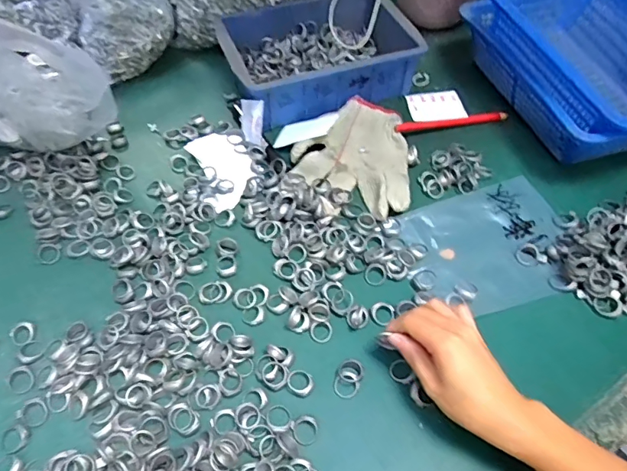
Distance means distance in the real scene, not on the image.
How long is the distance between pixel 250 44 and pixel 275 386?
1.697ft

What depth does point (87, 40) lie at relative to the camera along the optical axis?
66.3cm

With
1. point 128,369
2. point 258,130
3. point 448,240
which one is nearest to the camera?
point 128,369

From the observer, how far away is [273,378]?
0.40 meters

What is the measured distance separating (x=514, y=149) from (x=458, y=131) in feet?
0.25

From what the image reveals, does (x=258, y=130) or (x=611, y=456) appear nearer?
(x=611, y=456)

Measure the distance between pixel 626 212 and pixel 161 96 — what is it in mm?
614

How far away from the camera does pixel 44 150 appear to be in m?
0.56

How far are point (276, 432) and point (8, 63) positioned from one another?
1.737 feet

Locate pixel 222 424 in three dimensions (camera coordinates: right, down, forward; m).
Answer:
(-0.078, 0.161, 0.372)

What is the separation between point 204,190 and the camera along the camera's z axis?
0.54 metres

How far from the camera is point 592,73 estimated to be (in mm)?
688

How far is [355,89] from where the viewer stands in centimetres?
62.8

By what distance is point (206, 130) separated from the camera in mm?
614

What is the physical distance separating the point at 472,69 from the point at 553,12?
0.13m

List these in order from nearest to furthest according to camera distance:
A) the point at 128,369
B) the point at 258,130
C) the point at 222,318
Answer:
1. the point at 128,369
2. the point at 222,318
3. the point at 258,130

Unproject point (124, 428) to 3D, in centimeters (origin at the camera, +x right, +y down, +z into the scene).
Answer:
(-15.9, 16.2, 36.5)

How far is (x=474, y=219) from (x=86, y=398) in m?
0.44

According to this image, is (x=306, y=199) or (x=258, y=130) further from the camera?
(x=258, y=130)

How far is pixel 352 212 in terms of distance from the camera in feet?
1.72

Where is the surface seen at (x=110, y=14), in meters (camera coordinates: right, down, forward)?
(-0.283, -0.305, 0.655)

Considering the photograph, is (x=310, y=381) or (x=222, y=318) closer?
(x=310, y=381)

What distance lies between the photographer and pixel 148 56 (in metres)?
0.69
